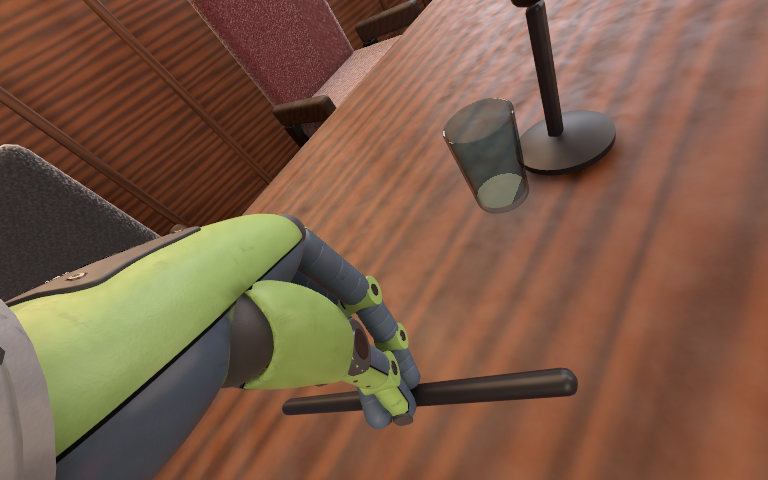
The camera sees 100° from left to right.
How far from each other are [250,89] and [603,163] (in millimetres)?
2288

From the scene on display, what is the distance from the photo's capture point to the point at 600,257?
28.2 centimetres

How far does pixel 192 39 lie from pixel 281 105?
83.5 cm

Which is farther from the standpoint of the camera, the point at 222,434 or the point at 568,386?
the point at 222,434

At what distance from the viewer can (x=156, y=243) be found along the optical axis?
7.7 centimetres

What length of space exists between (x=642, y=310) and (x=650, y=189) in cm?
12.3

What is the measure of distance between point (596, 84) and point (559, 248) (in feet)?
0.849

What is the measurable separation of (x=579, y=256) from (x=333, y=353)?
272 millimetres

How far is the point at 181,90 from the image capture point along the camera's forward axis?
1.744 m

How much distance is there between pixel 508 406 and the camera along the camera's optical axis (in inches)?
9.75

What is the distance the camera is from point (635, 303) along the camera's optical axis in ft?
0.815

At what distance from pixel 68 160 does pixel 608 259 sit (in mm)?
2216

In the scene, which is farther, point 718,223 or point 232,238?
point 718,223

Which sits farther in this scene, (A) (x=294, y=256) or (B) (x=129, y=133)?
(B) (x=129, y=133)

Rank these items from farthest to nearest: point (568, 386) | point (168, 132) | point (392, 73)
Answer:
point (168, 132) → point (392, 73) → point (568, 386)

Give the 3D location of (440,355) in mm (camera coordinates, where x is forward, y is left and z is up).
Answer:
(299, -52, -106)

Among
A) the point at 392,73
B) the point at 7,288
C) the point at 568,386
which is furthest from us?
the point at 7,288

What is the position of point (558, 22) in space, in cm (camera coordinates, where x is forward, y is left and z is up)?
(55.8, -29.9, 37.2)

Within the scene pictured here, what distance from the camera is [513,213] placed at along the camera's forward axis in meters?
0.357

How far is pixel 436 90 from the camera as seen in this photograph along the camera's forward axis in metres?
0.625

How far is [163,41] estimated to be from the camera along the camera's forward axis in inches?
69.74

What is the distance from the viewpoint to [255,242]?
0.092 meters

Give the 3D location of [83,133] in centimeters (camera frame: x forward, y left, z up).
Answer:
(161.6, 148.9, 52.8)
